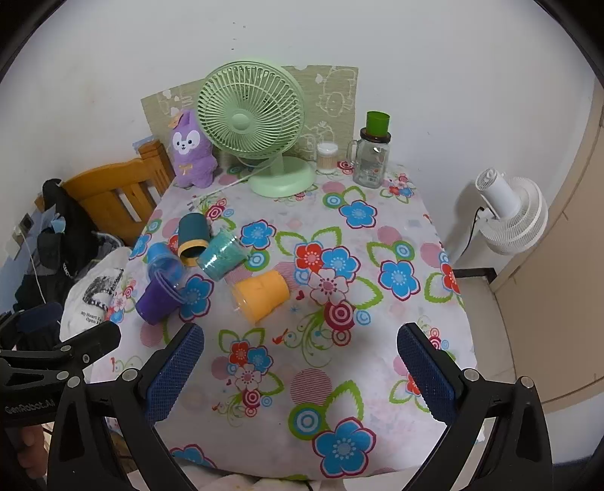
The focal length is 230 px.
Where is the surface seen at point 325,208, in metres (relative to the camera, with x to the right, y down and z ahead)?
(0.057, -0.112, 0.510)

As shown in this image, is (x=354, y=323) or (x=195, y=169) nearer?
(x=354, y=323)

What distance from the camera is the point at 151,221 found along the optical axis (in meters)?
0.522

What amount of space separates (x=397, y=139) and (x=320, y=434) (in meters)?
0.716

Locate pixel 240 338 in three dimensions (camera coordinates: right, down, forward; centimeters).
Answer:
(-9.4, 12.6, 34.1)

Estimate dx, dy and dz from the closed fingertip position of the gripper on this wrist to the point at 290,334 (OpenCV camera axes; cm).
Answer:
(-1.6, 8.0, 21.5)

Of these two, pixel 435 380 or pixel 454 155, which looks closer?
pixel 435 380

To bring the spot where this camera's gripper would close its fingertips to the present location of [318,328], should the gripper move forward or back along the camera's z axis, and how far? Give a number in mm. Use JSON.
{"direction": "forward", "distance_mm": 218}

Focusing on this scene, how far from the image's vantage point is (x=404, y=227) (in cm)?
46.6

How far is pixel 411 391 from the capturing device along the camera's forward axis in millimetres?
274

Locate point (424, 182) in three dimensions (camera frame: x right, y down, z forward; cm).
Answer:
(42.3, -25.8, 68.5)

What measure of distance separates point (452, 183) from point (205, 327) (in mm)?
862

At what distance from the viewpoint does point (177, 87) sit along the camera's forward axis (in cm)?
43.4

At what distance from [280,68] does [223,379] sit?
0.500m

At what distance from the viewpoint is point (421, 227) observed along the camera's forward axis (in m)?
0.465

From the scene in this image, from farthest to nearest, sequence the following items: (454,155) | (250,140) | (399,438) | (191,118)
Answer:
(454,155), (191,118), (250,140), (399,438)

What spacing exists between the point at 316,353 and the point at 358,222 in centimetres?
28.4

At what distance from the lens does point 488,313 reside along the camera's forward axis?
103.8cm

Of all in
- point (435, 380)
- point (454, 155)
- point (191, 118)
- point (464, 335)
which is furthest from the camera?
point (454, 155)

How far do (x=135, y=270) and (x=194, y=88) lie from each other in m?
0.487

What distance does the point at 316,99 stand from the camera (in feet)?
1.626

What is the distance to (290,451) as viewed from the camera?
0.769ft

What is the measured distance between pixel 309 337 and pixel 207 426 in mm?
214

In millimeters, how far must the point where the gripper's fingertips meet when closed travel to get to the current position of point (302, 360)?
220

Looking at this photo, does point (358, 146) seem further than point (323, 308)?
Yes

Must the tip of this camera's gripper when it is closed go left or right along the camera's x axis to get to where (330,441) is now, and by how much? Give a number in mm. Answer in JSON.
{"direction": "right", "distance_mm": 40}

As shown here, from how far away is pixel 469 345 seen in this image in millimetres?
302
